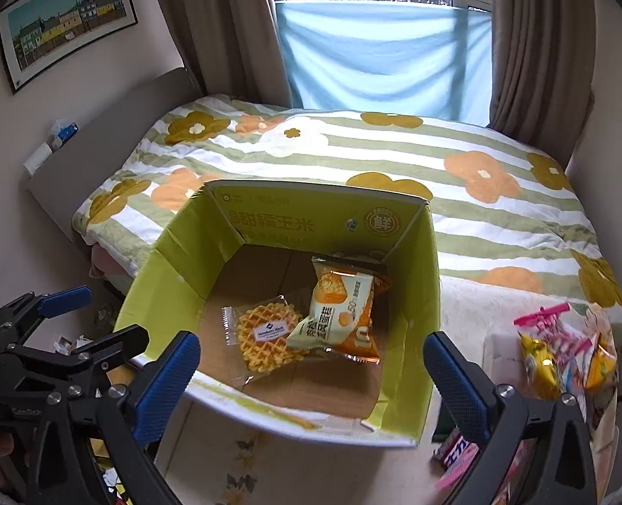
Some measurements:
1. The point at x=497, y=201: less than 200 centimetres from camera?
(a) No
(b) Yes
(b)
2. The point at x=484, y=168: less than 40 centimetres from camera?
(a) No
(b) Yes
(a)
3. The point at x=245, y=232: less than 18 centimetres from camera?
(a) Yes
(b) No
(b)
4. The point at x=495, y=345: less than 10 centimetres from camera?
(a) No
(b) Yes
(a)
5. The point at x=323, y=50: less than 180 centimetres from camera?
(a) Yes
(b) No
(a)
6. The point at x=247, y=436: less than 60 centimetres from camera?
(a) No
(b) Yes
(b)
